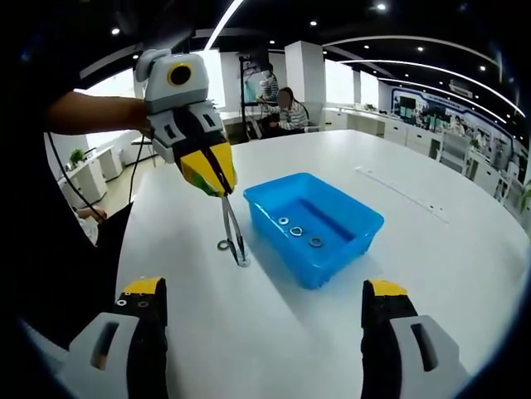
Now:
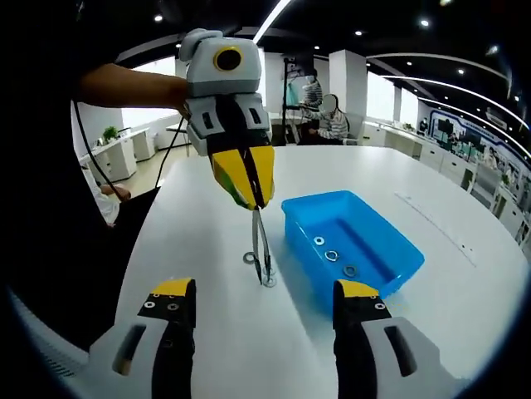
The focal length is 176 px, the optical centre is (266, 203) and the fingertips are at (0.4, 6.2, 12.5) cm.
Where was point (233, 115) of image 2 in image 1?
[190, 122]
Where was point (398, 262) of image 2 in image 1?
[359, 226]
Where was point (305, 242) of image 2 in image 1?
[271, 223]
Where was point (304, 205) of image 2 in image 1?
[265, 191]
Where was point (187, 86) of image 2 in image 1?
[146, 104]
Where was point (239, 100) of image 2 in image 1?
[193, 109]
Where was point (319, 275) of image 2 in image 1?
[287, 250]
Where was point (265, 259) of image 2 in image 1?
[238, 241]
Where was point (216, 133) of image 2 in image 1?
[179, 141]
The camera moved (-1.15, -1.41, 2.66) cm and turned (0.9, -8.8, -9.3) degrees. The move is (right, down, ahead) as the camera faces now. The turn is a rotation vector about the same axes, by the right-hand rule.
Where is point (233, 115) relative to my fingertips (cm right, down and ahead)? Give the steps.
In image 1: (190, 122)
Lens distortion: too large to triangulate
Estimated depth ≈ 15.0 cm
Right of the camera ≈ -3.1 cm
Down from the camera ≈ -8.4 cm
Offset = (right, down, depth) - fingertips = (-3.1, -8.4, 15.0) - (0.4, 6.2, 12.5) = (-3.5, -14.6, 2.5) cm
Is that point where the fingertips would close? no
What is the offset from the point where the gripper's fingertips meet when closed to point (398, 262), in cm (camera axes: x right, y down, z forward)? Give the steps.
In image 1: (359, 226)
Lens distortion: too large to triangulate
Estimated depth ≈ 16.5 cm
Right of the camera ≈ 16.6 cm
Down from the camera ≈ 7.4 cm
Offset = (right, down, depth) - fingertips = (16.6, 7.4, 16.5) - (0.4, 6.2, 12.5) = (16.2, 1.2, 4.0) cm
Is that point where the fingertips would close? no
